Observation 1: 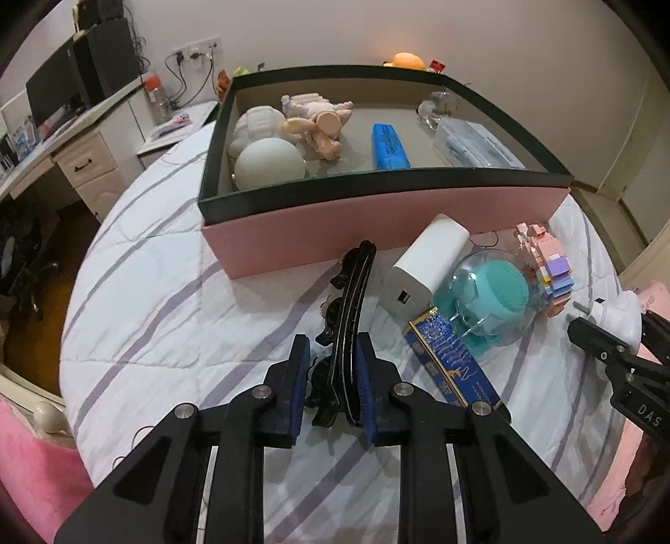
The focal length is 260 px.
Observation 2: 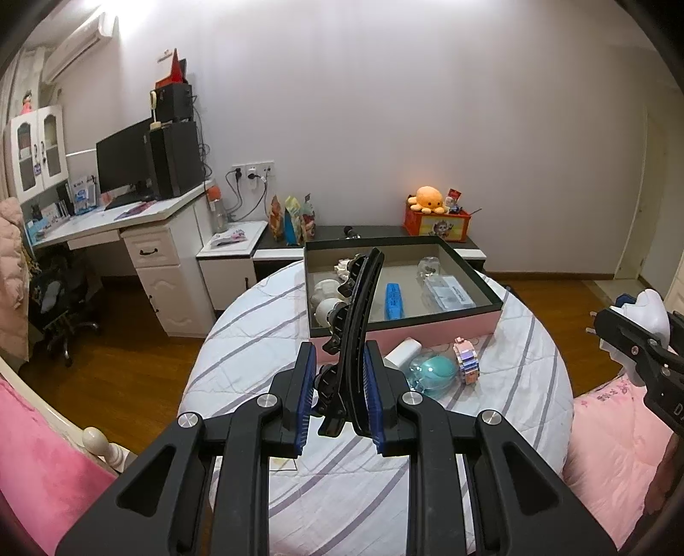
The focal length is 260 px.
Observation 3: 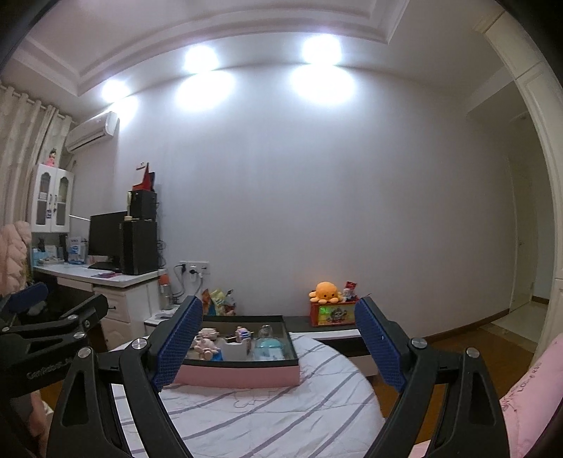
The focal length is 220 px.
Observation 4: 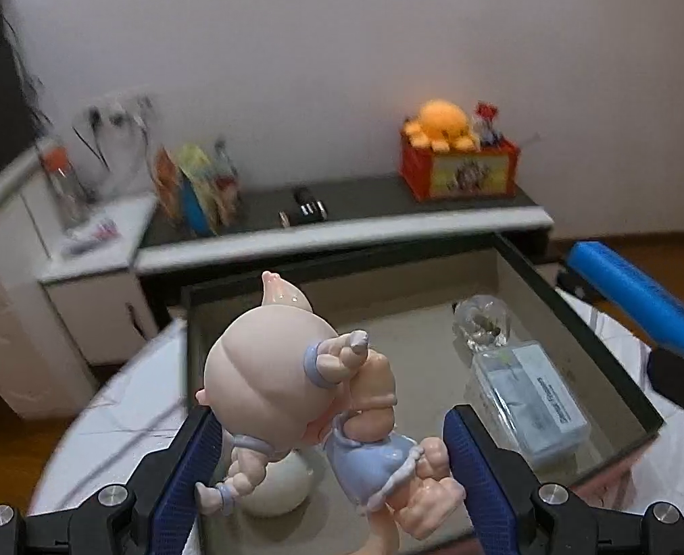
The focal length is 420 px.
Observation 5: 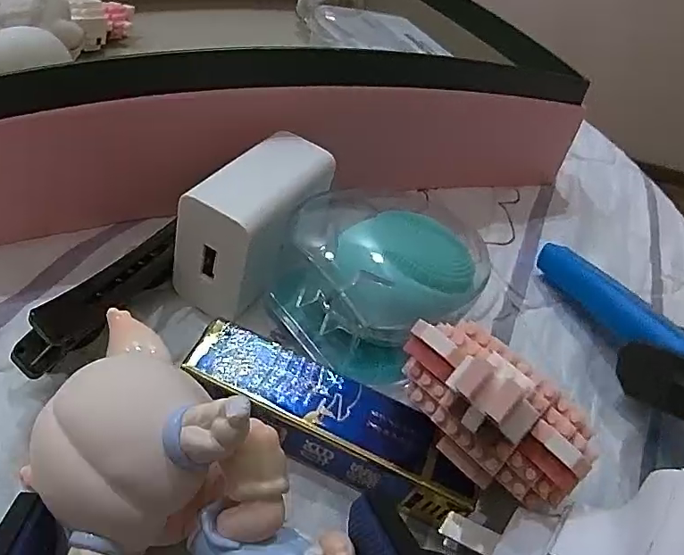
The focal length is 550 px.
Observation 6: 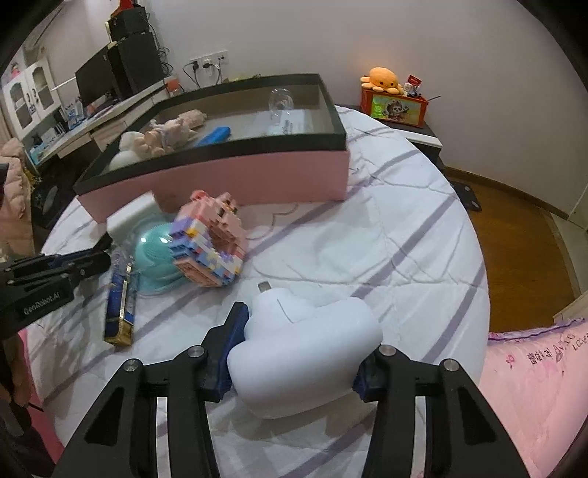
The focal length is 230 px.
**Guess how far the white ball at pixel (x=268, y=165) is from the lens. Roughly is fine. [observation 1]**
About 6 inches.

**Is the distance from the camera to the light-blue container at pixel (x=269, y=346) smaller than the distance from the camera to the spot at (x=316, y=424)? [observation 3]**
Nope.

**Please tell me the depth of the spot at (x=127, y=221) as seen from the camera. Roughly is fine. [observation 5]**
About 7 inches.

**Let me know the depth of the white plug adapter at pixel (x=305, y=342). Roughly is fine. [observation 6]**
About 3 inches.

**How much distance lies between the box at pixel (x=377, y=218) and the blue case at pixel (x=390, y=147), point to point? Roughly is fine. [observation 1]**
About 4 inches.

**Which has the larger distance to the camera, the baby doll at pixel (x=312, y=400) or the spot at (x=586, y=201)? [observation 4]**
The spot at (x=586, y=201).

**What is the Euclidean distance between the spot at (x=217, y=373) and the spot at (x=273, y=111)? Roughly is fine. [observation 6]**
About 10 inches.

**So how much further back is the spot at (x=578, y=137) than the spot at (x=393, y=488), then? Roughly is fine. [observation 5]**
About 8 inches.

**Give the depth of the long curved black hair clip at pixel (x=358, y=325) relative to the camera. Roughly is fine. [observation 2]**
About 5 inches.

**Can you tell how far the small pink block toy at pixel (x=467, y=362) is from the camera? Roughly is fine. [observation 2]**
About 11 inches.

